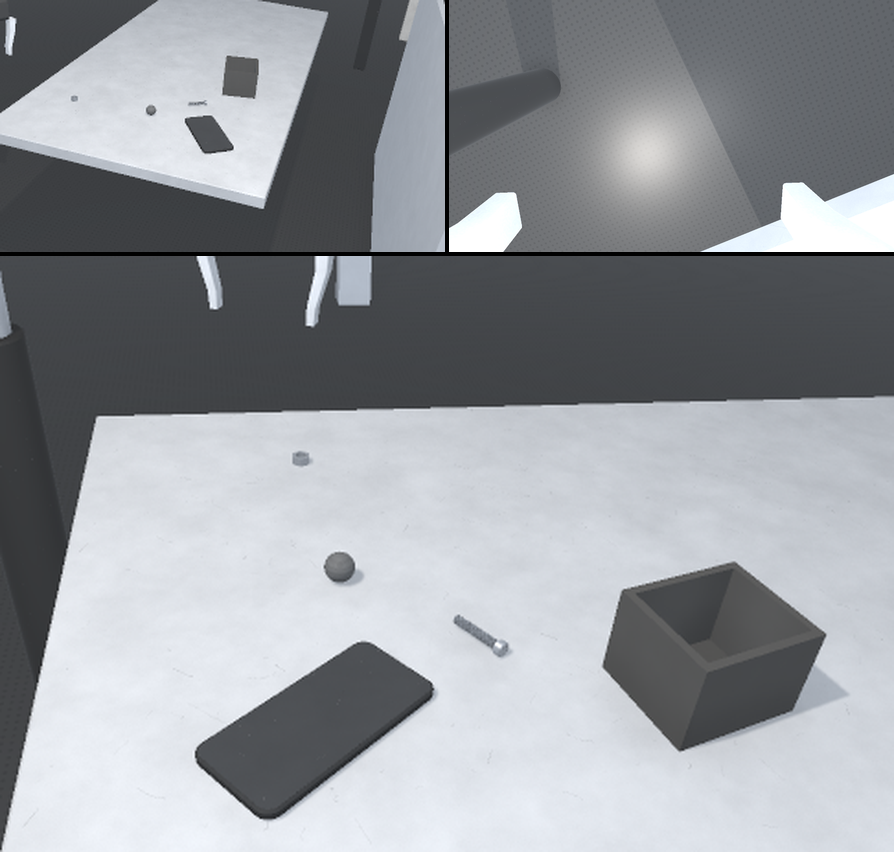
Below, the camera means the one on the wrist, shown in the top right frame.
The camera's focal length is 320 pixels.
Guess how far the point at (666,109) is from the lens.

Approximately 83.2 centimeters.

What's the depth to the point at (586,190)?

Approximately 90.1 centimeters.

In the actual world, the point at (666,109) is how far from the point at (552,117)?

Approximately 30.4 centimeters.

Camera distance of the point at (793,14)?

Approximately 76.1 centimeters.

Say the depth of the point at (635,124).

Approximately 84.5 centimeters.

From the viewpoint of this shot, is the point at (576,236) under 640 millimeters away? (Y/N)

N.

